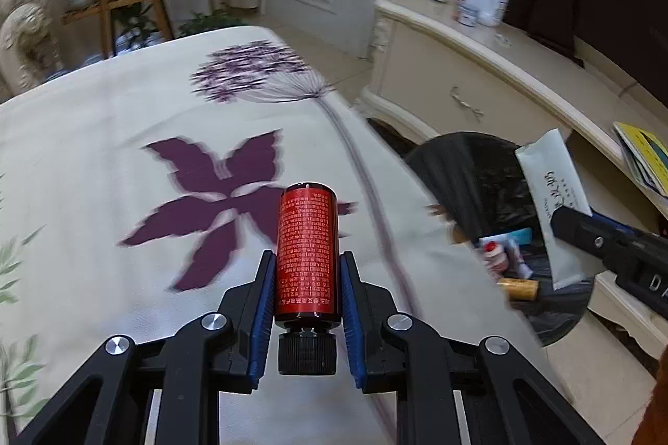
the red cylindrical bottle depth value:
10 centimeters.
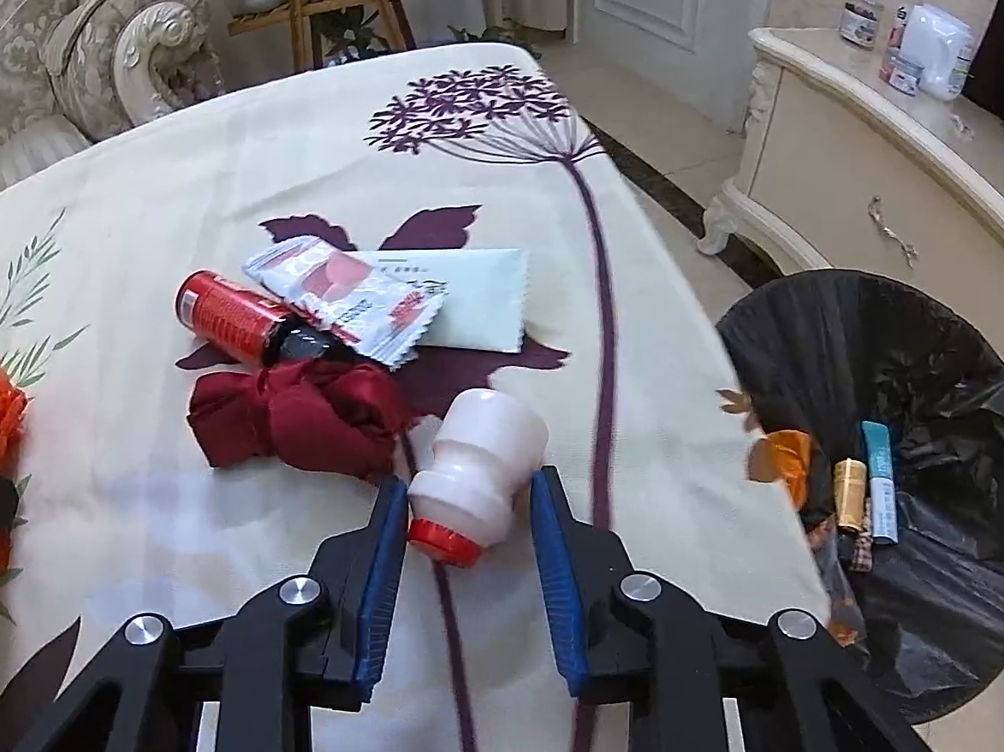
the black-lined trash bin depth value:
28 centimeters.
